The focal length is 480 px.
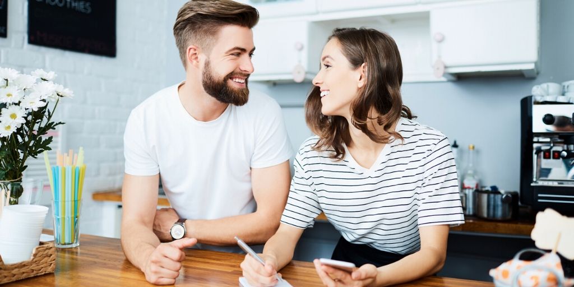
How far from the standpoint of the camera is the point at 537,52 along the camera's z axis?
2.08 metres

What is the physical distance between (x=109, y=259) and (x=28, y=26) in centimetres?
165

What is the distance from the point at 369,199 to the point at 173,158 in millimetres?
695

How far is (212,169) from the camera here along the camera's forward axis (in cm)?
170

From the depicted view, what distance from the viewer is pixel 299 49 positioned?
8.33ft

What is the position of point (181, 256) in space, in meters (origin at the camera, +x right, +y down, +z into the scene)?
(-0.24, 0.26, 1.12)

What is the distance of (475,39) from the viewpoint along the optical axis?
85.1 inches

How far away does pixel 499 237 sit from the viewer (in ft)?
8.02

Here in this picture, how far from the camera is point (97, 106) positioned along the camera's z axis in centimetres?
282

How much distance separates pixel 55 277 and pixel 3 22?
168 cm

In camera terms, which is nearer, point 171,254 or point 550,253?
point 550,253

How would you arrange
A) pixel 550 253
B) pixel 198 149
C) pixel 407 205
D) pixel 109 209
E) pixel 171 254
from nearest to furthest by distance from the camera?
pixel 550 253
pixel 171 254
pixel 407 205
pixel 198 149
pixel 109 209

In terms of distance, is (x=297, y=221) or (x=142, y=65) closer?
(x=297, y=221)

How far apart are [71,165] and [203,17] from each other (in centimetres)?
66

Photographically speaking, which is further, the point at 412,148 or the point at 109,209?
the point at 109,209

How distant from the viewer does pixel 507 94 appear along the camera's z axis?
244cm

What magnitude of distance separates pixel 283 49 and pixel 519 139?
130 centimetres

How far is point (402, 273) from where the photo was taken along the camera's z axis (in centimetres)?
111

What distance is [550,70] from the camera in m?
2.34

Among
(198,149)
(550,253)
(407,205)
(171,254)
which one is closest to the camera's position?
(550,253)

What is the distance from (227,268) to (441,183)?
0.63 meters

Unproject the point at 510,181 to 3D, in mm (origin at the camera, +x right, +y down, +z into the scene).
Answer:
(1132, 191, 2438)

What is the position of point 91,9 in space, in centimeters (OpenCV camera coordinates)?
(-112, -77, 276)
